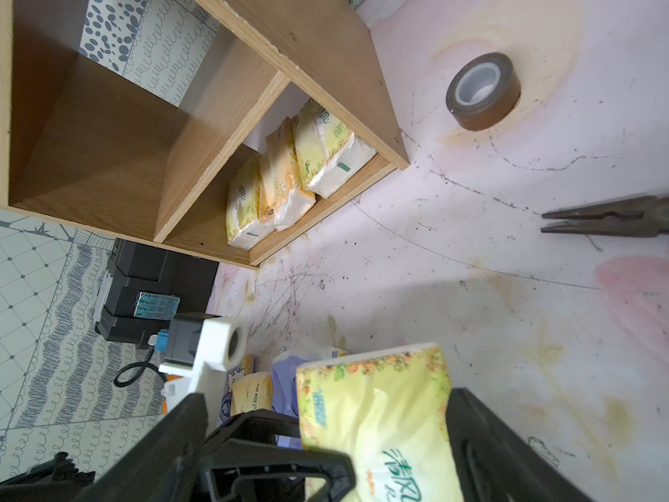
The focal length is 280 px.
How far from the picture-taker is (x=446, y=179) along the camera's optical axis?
0.941ft

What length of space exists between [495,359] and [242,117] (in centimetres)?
27.9

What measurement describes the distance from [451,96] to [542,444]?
272 mm

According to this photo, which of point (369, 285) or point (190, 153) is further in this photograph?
point (190, 153)

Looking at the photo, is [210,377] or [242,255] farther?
[242,255]

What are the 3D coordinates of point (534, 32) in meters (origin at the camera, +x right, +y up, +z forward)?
(0.181, 0.185, 0.259)

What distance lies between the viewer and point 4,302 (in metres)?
0.539

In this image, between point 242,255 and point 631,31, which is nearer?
point 631,31

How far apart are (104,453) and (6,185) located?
0.617 m

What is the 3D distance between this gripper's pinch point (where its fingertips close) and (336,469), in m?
0.095

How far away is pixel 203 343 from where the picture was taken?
0.605ft

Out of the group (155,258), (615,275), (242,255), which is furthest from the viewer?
(155,258)

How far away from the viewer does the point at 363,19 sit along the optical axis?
45.5cm

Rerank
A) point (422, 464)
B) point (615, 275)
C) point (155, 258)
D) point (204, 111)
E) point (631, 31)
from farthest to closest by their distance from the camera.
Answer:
point (155, 258) > point (204, 111) > point (631, 31) > point (615, 275) > point (422, 464)

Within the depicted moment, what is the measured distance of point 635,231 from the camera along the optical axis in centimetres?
18.3

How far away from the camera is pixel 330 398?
0.171 meters

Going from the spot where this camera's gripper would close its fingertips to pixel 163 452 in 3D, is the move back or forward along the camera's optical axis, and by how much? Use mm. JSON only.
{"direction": "back", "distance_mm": 25}

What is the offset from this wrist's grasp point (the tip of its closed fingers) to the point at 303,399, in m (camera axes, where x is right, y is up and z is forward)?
(-0.017, -0.038, 0.082)

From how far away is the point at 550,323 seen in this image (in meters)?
0.205

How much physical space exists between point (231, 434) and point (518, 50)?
38.4cm

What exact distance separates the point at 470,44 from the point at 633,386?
311 mm

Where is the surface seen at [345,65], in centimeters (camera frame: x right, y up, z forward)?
(1.1, 18.1, 29.1)

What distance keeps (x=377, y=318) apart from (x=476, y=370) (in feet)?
0.340

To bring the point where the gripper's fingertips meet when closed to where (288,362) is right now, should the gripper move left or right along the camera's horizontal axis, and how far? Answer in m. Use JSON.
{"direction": "left", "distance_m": 0.049}

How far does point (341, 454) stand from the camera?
16.6cm

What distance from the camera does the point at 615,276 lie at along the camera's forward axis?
188 mm

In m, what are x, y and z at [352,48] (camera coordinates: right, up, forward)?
(0.020, 0.224, 0.330)
